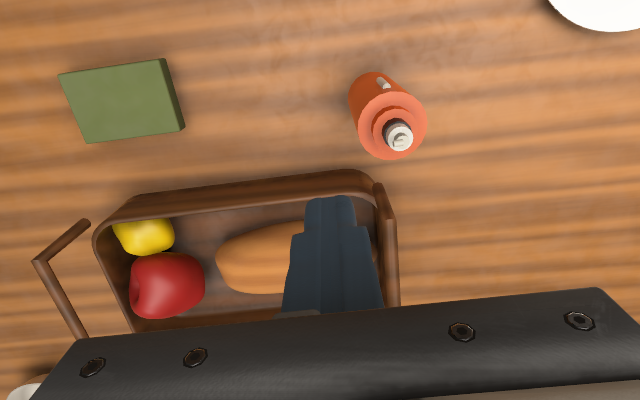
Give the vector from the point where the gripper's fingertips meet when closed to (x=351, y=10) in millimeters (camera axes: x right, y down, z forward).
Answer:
(35, -249, 302)

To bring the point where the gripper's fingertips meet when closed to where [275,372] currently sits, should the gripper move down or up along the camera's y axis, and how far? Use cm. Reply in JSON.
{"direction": "down", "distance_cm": 2.3}

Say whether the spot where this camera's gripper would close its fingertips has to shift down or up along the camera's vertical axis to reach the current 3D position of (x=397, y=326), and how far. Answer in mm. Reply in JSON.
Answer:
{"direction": "down", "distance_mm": 17}

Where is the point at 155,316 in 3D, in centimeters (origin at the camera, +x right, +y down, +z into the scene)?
(-24.3, 17.2, 54.0)

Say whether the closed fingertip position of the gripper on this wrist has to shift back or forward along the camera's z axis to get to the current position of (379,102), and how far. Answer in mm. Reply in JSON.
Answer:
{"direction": "forward", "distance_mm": 182}

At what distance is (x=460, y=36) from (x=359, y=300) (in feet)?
1.58

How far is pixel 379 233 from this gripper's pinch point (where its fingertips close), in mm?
402

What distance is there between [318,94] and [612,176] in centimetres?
46.7

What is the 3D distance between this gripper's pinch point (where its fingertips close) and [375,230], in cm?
44.1

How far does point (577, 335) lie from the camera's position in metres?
0.06

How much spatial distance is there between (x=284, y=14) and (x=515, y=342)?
0.49 meters

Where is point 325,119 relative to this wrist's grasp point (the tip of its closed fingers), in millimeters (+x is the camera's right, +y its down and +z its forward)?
(3, -123, 362)

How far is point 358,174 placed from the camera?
1.756 feet

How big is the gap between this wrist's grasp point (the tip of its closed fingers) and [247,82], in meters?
0.40

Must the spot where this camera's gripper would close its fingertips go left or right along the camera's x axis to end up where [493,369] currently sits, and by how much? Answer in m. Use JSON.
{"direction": "right", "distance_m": 0.023}

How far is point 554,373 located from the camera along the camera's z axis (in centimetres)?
5.7

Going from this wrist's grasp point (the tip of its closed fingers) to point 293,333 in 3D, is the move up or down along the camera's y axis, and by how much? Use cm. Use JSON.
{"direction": "down", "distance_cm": 1.9}

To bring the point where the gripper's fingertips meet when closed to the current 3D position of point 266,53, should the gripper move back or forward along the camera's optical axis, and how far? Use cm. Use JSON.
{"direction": "forward", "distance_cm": 32.5}

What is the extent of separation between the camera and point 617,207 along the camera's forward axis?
583 millimetres

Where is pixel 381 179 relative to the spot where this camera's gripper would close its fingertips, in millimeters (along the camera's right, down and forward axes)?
(90, -39, 402)
